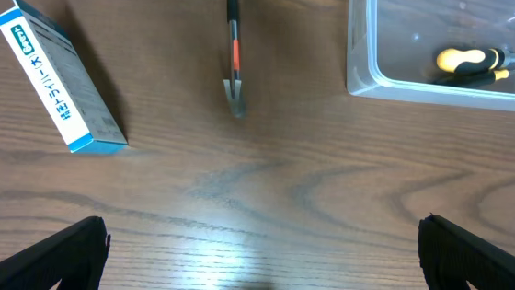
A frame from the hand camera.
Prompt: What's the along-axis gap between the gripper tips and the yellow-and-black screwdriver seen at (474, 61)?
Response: Roughly 27.1 centimetres.

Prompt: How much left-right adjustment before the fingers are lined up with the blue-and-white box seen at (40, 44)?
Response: 19.7 centimetres left, more or less.

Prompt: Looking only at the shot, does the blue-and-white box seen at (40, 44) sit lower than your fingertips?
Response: No.

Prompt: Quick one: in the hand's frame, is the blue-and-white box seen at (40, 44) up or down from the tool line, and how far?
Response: Shift 2.3 centimetres up.

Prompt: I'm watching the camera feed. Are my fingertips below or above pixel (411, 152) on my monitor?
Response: In the photo, the fingertips are below pixel (411, 152).

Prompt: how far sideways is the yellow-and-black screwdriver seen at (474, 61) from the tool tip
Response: It comes to 23.4 centimetres right.

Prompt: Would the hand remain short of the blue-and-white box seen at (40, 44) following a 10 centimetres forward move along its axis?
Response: Yes.

